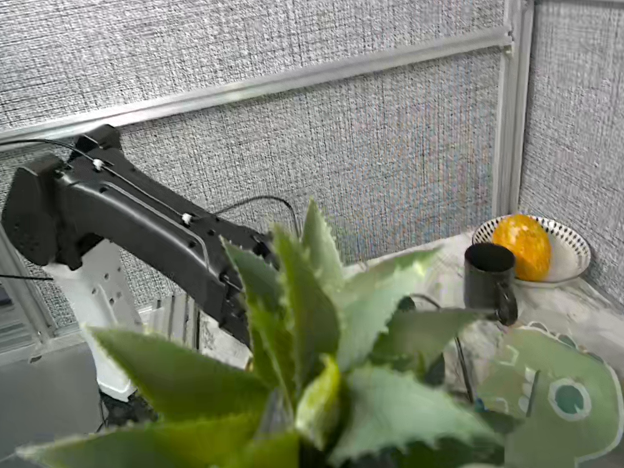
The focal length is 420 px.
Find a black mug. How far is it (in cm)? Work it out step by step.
Location: (490, 263)
Opposite edges: (490, 243), (490, 308)
Apparent span = 308 - 243 = 65 px
Real span: about 10.6 cm
Distance from the camera = focal length * real span / apparent span = 420 * 10.6 / 65 = 68.5 cm
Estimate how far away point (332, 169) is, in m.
0.89
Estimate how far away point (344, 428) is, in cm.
7.9
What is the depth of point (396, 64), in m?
0.82
